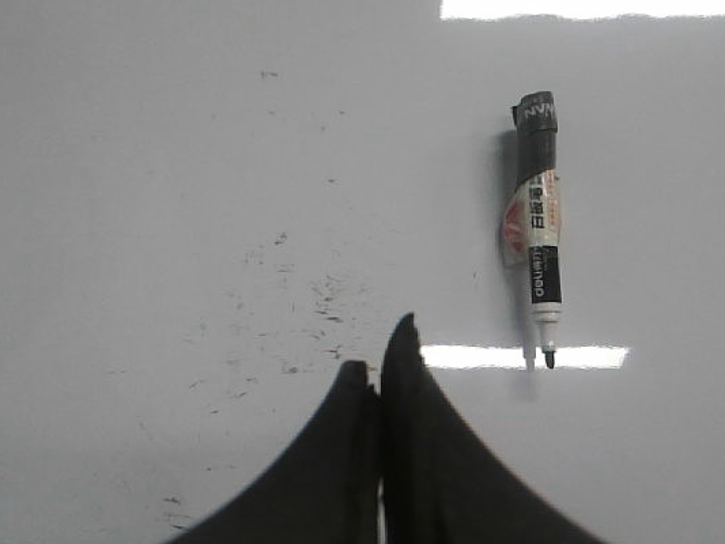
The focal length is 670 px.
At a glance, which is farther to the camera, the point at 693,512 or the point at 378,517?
the point at 693,512

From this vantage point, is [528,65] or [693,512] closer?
[693,512]

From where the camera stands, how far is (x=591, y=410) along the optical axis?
330 mm

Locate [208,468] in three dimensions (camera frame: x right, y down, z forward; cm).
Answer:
(-7.3, 9.4, 32.6)

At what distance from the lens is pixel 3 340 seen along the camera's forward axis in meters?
0.338

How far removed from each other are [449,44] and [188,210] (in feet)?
0.552

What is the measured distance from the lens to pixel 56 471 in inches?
12.86

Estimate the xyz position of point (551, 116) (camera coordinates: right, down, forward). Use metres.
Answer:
(0.095, -0.078, 0.331)

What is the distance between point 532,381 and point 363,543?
27.7 centimetres

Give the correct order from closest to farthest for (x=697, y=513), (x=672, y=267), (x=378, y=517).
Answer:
(x=378, y=517), (x=697, y=513), (x=672, y=267)

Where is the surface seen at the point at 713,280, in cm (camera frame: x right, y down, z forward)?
(18.2, 0.5, 34.2)

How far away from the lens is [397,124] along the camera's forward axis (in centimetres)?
35.8

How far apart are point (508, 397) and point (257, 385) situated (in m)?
0.124

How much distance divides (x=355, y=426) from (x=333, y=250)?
250 millimetres

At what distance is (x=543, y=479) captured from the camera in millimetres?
324

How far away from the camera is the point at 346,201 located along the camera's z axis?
35.0 cm

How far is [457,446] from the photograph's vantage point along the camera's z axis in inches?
3.54

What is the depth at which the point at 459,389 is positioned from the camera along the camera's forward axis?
332mm

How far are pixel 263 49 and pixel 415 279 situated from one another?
0.152 meters

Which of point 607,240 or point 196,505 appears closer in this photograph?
point 196,505

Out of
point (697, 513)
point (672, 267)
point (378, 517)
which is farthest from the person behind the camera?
point (672, 267)

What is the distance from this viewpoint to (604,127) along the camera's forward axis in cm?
35.8

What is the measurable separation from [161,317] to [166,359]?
0.070ft
